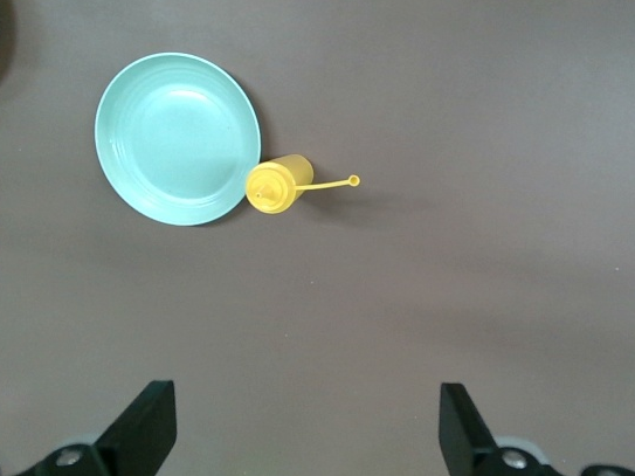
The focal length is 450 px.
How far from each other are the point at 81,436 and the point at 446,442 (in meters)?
0.71

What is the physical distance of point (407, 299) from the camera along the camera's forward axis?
0.57m

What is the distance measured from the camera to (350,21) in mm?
503

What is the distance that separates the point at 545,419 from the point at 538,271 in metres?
0.21

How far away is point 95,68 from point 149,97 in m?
0.08

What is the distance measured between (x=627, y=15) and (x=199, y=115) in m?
0.49

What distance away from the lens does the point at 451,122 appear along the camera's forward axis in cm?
51.6

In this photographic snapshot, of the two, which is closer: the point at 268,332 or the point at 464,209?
the point at 464,209

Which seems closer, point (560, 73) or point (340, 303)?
point (560, 73)

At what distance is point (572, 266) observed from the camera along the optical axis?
54.0cm

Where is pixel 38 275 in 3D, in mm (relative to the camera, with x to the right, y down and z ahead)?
(-376, 50, 627)

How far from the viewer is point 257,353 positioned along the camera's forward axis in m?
0.62

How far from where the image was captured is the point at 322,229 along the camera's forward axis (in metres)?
0.57

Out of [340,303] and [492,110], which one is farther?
[340,303]

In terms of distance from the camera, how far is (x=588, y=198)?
1.701ft

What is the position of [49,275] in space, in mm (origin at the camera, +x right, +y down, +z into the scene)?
(-360, 50, 626)

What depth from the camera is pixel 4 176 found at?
1.960ft

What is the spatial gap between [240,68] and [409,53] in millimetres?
197

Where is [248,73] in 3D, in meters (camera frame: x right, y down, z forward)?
(-0.080, -0.193, 0.530)

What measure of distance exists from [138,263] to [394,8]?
0.45 metres

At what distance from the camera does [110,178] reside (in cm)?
55.3
